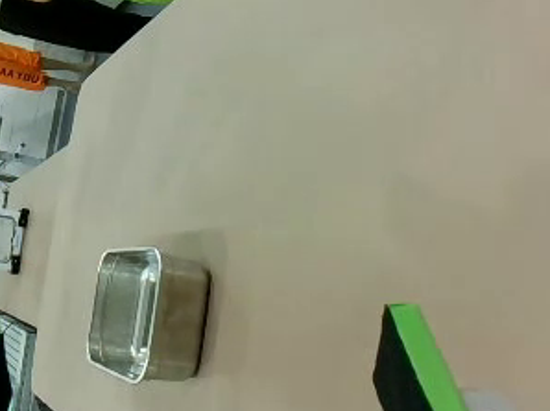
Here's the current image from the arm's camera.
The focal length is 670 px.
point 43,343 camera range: 1.083 meters
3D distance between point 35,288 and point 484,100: 2.061 meters
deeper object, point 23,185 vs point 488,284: point 23,185
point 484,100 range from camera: 0.374 meters
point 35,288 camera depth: 2.179 meters
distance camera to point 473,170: 0.372 meters
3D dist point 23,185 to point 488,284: 2.714 meters
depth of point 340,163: 0.482 meters
